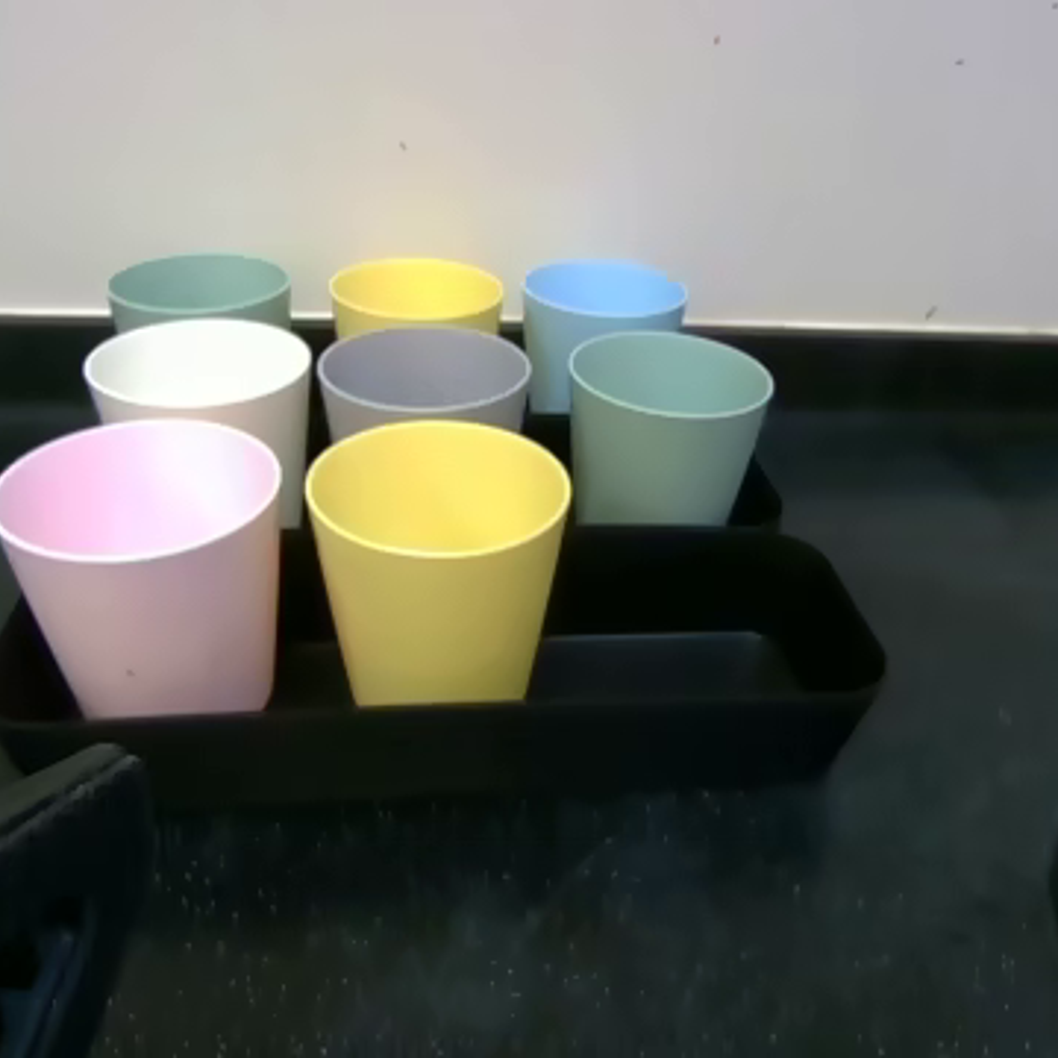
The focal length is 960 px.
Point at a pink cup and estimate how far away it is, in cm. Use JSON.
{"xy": [139, 565], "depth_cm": 24.7}
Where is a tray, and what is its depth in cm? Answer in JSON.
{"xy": [515, 736], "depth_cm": 28.8}
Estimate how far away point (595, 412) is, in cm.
36.1
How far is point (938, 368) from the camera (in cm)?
55.4
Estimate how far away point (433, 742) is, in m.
0.285
